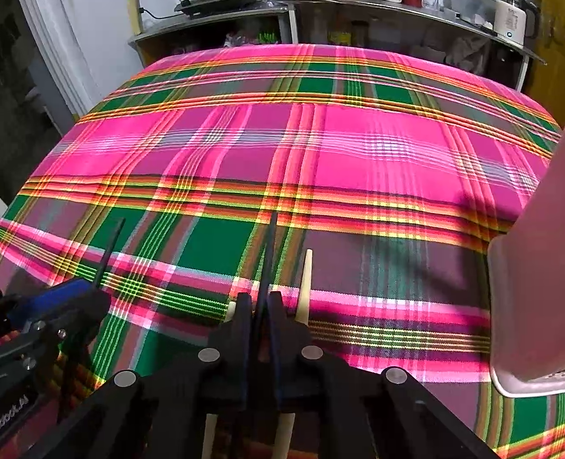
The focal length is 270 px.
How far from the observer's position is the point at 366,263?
0.14 metres

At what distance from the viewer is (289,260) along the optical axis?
14.1 cm

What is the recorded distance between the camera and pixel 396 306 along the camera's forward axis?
12.0 centimetres

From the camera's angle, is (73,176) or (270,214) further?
(73,176)

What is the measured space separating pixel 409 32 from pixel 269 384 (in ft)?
4.87

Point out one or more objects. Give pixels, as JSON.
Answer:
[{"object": "pink plastic container", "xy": [556, 247]}]

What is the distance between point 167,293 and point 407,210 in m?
0.15

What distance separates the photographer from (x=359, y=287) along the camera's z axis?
0.13 metres

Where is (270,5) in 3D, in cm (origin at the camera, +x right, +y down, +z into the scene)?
(-1.8, -85.9, 77.4)

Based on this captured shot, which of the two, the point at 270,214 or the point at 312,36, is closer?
the point at 270,214

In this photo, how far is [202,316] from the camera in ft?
0.41

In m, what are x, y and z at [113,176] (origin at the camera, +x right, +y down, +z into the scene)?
(-0.144, -0.047, 0.197)

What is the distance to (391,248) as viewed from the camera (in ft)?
0.46

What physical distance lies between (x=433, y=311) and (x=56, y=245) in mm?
260

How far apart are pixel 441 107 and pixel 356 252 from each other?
20.9 cm

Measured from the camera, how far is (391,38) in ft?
3.29

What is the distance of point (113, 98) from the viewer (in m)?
0.32

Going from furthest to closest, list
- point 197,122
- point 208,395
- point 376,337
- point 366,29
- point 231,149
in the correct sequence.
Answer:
point 366,29
point 197,122
point 231,149
point 376,337
point 208,395
